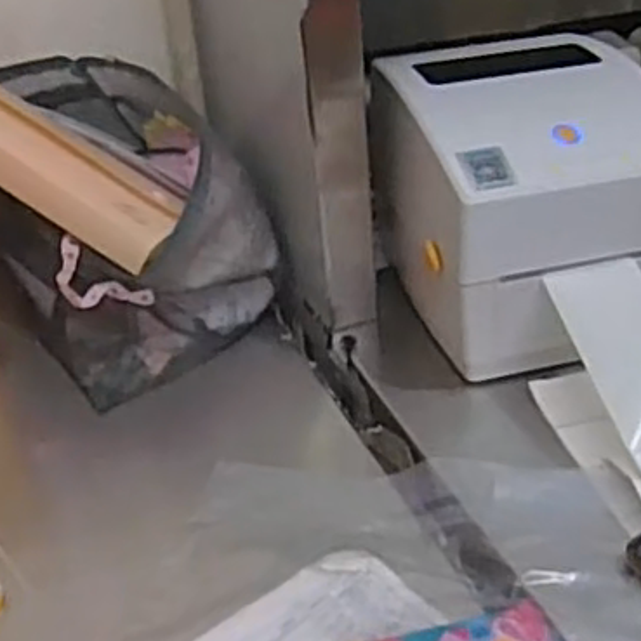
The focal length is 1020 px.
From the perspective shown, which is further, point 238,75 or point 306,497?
point 238,75

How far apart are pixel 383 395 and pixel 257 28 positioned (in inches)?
14.73

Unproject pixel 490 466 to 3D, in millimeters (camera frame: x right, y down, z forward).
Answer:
(103, 88, 615)

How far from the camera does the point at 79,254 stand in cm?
70.9

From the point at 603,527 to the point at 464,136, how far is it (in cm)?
25.1

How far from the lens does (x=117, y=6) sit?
87.9 cm

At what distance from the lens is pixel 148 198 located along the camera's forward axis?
2.395ft

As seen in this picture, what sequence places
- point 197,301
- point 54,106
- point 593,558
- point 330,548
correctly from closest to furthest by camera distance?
1. point 593,558
2. point 330,548
3. point 197,301
4. point 54,106

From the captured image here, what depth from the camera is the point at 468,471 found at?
60.9cm

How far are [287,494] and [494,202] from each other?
0.728 feet

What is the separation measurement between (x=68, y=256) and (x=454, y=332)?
268mm

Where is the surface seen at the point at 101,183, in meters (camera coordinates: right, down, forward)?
(-0.153, -0.096, 0.722)

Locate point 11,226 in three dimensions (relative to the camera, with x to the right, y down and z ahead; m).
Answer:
(-0.244, -0.074, 0.821)

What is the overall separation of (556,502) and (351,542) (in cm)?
12.2

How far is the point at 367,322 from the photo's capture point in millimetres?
746

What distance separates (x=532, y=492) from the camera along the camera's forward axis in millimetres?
592

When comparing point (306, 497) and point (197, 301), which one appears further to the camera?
point (197, 301)

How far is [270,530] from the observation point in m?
0.618

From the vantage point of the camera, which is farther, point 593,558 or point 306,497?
point 306,497

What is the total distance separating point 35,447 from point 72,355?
125 millimetres

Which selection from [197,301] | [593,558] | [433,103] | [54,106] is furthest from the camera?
[54,106]

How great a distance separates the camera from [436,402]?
691 millimetres

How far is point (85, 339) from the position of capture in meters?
0.780
